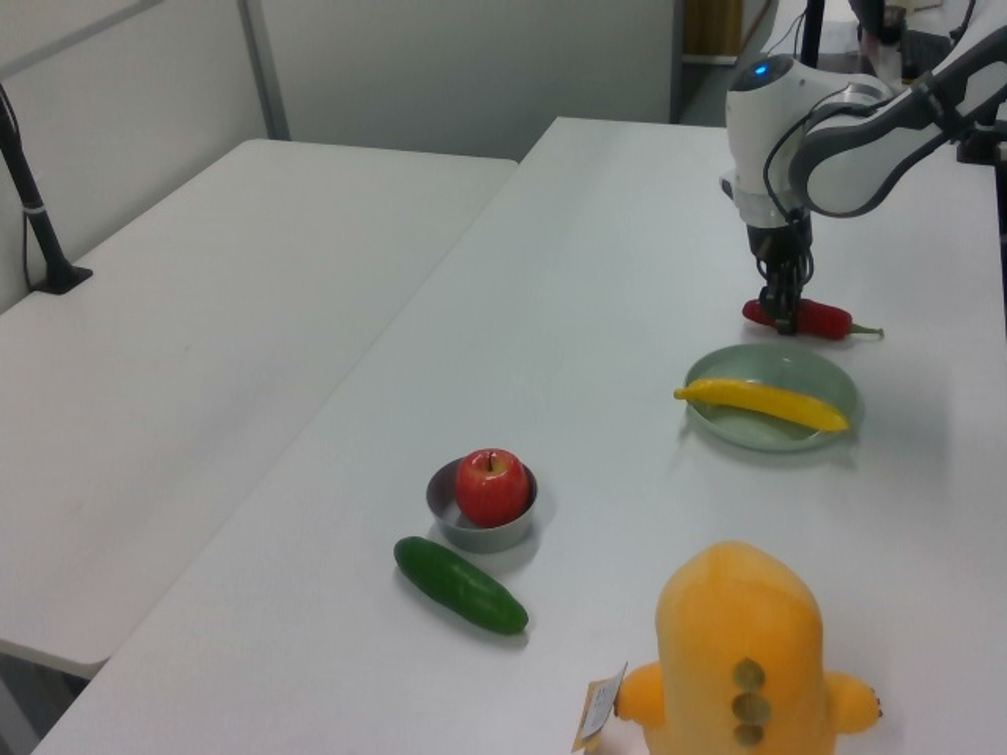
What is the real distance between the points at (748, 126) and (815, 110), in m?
0.07
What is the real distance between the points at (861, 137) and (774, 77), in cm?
13.1
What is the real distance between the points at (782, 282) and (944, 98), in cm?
32.2
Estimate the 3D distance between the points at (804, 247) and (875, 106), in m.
0.20
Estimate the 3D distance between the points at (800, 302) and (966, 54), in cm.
42.9
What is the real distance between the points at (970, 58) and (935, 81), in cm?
3.3
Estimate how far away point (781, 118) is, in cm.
103.8
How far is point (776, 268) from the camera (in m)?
1.17
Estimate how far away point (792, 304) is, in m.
1.21
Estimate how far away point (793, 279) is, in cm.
119.3
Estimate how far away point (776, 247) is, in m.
1.15
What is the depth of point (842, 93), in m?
1.02
